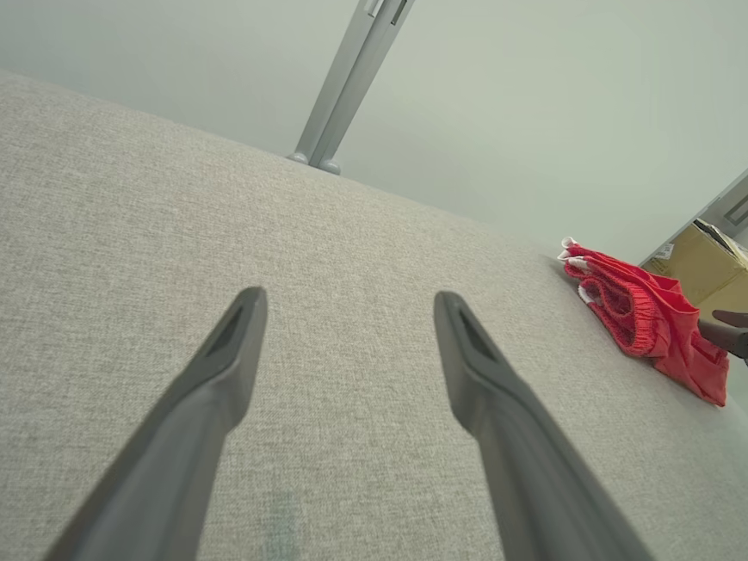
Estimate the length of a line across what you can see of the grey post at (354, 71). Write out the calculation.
Real span ~ 6.1 cm
Endpoints: (332, 61), (373, 80)
Span in pixels = sqrt((373 - 332)**2 + (80 - 61)**2) = 45 px
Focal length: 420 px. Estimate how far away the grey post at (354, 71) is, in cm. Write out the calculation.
Depth = focal length * real span / span in pixels = 420 * 6.1 / 45 = 56.9 cm
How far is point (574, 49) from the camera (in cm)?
60.6
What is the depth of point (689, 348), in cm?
34.4
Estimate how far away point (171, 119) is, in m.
0.53
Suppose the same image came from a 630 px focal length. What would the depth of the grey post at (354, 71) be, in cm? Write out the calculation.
Depth = focal length * real span / span in pixels = 630 * 6.1 / 45 = 85.4 cm
